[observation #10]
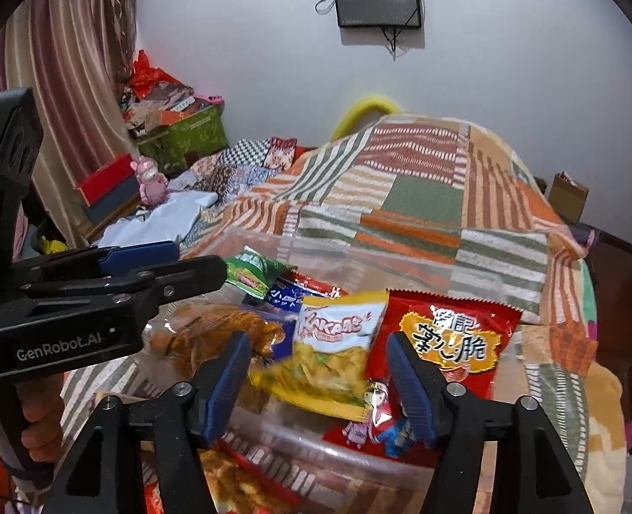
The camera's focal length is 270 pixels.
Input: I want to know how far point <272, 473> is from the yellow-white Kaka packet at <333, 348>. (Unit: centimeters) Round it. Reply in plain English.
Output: The Euclidean distance from point <272, 473> to the yellow-white Kaka packet at <333, 348> measures 10 cm.
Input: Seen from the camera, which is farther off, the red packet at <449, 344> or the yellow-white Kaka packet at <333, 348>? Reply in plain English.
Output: Between the red packet at <449, 344> and the yellow-white Kaka packet at <333, 348>, the object deeper in the scene is the yellow-white Kaka packet.
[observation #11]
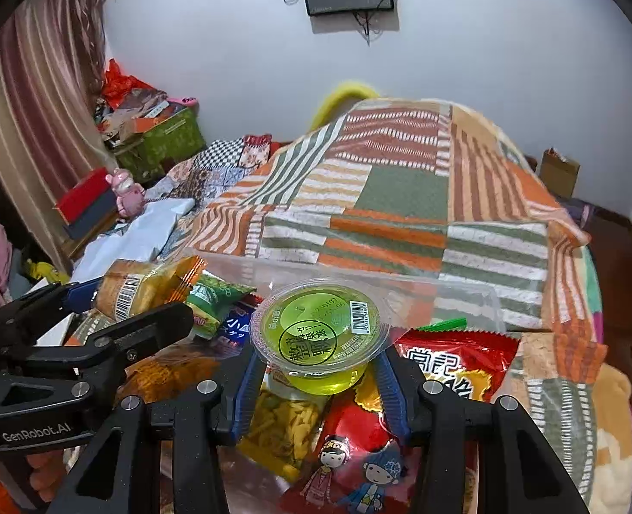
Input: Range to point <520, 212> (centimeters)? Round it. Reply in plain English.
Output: From where the picture was taken, point <520, 212> is about 26 cm away.
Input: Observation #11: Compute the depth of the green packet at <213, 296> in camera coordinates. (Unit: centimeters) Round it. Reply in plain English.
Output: In camera coordinates, the green packet at <213, 296> has a depth of 17 cm.
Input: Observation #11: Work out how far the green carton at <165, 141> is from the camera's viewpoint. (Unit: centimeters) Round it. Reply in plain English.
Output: Looking through the camera, the green carton at <165, 141> is about 123 cm away.
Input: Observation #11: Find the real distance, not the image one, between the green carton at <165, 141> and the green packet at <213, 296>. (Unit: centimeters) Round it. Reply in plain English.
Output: distance from the green carton at <165, 141> to the green packet at <213, 296> is roughly 148 cm
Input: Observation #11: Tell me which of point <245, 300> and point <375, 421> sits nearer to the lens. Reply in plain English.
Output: Checking point <245, 300> against point <375, 421>, the one with less depth is point <375, 421>.
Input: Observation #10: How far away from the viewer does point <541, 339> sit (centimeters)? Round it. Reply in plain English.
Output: The picture puts point <541, 339> at a depth of 18 cm.
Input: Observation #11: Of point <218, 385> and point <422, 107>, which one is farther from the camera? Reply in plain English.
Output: From the camera's viewpoint, the farther of point <422, 107> and point <218, 385> is point <422, 107>.
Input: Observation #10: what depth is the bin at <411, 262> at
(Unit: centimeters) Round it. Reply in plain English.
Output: The distance from the camera to the bin at <411, 262> comes out to 28 cm.
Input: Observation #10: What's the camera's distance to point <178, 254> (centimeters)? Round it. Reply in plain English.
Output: The picture puts point <178, 254> at a depth of 17 cm.
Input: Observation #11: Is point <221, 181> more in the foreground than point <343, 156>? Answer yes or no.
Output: no
